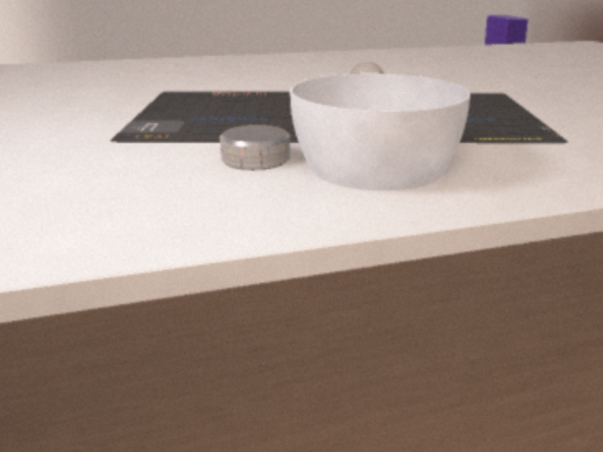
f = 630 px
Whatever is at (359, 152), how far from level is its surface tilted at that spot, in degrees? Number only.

76

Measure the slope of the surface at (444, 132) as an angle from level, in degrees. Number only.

82

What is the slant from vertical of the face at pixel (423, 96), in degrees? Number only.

7

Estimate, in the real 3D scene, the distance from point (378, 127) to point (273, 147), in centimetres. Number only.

15.6

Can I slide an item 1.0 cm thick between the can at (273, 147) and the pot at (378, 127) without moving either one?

yep

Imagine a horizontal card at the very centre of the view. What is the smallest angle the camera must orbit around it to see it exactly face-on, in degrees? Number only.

66

